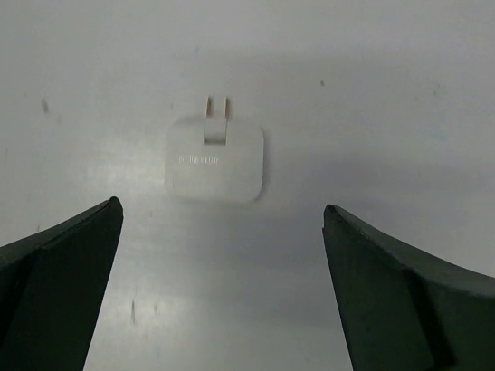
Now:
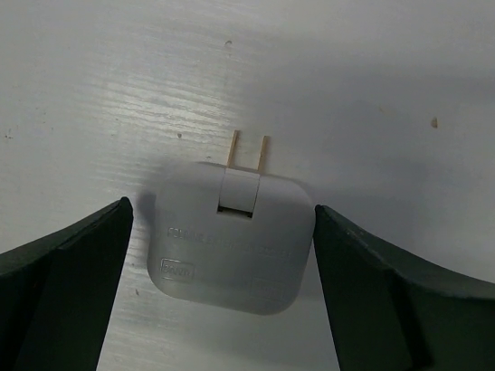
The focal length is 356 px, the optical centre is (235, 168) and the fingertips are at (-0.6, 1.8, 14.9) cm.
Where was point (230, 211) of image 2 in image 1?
[212, 142]
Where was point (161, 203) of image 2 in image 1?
[168, 142]
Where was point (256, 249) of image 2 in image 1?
[231, 163]
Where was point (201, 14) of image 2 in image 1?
[178, 35]
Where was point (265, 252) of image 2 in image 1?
[236, 164]
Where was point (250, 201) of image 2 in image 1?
[223, 134]
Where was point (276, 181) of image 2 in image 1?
[237, 122]
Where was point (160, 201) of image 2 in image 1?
[167, 141]
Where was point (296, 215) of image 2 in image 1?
[252, 140]
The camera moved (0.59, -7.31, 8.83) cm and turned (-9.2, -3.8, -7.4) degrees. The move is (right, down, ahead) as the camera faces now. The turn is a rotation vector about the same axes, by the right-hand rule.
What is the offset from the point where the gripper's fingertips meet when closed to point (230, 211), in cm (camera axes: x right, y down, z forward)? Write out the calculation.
Match in image 1: (212, 142)
Lens distortion: small
Without the rotation = (212, 142) rotated by (9.2, 3.8, 7.4) degrees = (243, 82)
Disparity in y = 82 - 211 = -129 px
Pixels from centre = 82 - 168 = -86 px
Depth = (focal length * move down - pixels from centre * move ahead) / disparity = (356 * (-7.31) - (-86) * 8.83) / (-129) = (-2602.36 - (-759.38)) / (-129) = -1842.98 / (-129) = 14.3 cm
Right of the camera = (x - centre x) * depth / focal length = (230 - 235) * 14.3 / 356 = -0.2 cm
Down from the camera = (y - centre y) * depth / focal length = (211 - 168) * 14.3 / 356 = 1.7 cm
Offset = (right, down, depth) - fingertips = (-0.2, 1.7, 14.3) - (-0.6, 1.8, 14.9) = (0.4, -0.1, -0.6) cm
Would closing now pinch that exact spot? yes
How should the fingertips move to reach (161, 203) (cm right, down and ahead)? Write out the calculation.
Match in image 1: (168, 142)
Lens distortion: small
Without the rotation = (168, 142) rotated by (9.2, 3.8, 7.4) degrees = (198, 77)
Disparity in y = 77 - 203 = -126 px
Pixels from centre = 77 - 168 = -91 px
Depth = (focal length * move down - pixels from centre * move ahead) / disparity = (356 * (-7.31) - (-91) * 8.83) / (-126) = (-2602.36 - (-803.53)) / (-126) = -1798.83 / (-126) = 14.3 cm
Right of the camera = (x - centre x) * depth / focal length = (161 - 235) * 14.3 / 356 = -3.0 cm
Down from the camera = (y - centre y) * depth / focal length = (203 - 168) * 14.3 / 356 = 1.4 cm
Offset = (right, down, depth) - fingertips = (-3.0, 1.4, 14.3) - (-0.6, 1.8, 14.9) = (-2.4, -0.4, -0.6) cm
Would closing now pinch that exact spot? maybe
